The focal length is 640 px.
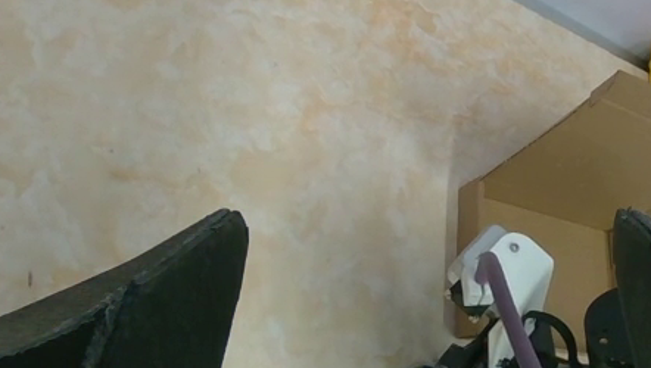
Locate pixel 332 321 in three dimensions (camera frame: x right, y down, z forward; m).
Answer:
(0.007, 0.100, 0.479)

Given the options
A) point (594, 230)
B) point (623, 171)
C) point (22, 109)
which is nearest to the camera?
point (22, 109)

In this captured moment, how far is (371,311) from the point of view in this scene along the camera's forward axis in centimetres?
49.5

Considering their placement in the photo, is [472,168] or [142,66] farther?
[472,168]

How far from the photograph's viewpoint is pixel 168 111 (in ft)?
1.532

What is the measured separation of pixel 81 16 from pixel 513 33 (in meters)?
0.419

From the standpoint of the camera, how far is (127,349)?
9.9cm

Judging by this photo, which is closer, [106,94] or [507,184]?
[106,94]

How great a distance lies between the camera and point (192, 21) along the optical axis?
49.4 cm

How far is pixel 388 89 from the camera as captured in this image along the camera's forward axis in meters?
0.559

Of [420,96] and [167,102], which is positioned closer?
[167,102]

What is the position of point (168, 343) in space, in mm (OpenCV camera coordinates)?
(-25, 26, 112)

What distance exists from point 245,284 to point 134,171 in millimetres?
106

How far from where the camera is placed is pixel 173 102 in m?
0.470

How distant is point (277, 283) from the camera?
1.537 feet

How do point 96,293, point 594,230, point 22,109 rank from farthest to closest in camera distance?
point 594,230
point 22,109
point 96,293

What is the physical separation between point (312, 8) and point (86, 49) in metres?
0.186

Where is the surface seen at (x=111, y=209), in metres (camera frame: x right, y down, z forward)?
(-0.134, 0.015, 0.434)

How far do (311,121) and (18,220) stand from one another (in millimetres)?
212

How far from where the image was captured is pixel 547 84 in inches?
25.96

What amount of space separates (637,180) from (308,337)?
31.6 centimetres

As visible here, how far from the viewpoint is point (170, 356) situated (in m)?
0.114
